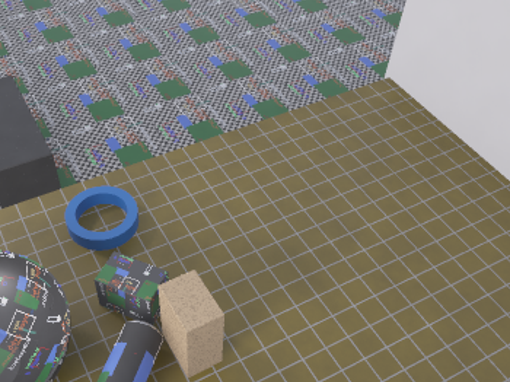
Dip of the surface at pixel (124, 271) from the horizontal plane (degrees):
0
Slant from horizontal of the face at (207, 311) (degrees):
1
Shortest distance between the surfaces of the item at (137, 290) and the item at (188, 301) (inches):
0.7
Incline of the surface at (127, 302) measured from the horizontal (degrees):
90
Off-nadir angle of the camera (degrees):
44
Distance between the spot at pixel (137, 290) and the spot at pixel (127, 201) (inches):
7.4
